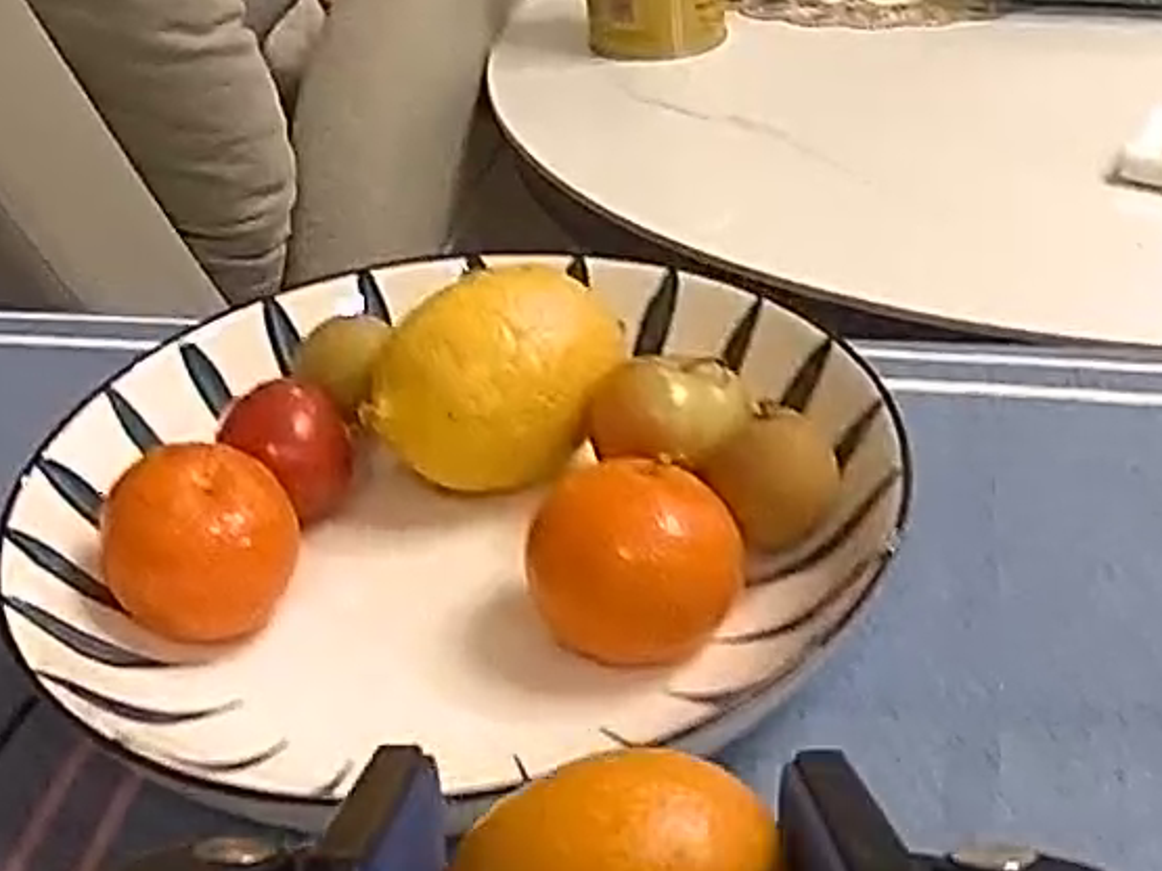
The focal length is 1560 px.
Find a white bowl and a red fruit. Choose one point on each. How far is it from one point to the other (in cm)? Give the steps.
White bowl: at (409, 631), depth ≈ 30.7 cm
Red fruit: at (281, 423), depth ≈ 32.6 cm
Difference in the image plane ≈ 5.1 cm
Depth difference = 32.6 - 30.7 = 1.9 cm
Distance = sqrt(difference in the image plane^2 + depth difference^2) = sqrt(5.1^2 + 1.9^2) = 5.4 cm
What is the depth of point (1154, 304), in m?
0.616
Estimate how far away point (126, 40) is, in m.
0.601
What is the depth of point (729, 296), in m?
0.355
